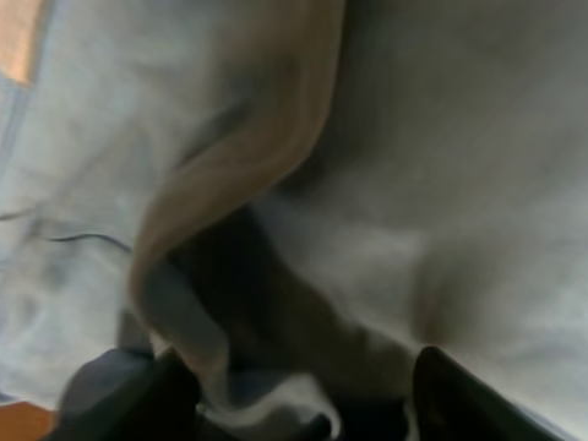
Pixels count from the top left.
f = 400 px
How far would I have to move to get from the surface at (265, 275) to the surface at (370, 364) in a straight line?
1.6 inches
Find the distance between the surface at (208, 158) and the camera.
3.9 inches
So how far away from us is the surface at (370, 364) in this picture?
4.4 inches
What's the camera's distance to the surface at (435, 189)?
3.7 inches
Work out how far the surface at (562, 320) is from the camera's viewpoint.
3.9 inches
